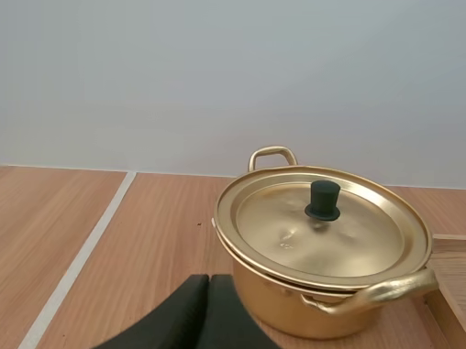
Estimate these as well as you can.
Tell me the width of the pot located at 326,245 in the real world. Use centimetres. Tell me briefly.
Maybe 15.6 centimetres.
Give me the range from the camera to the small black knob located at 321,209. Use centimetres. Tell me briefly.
27.5 centimetres.
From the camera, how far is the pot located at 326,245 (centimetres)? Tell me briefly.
Roughly 25.2 centimetres.
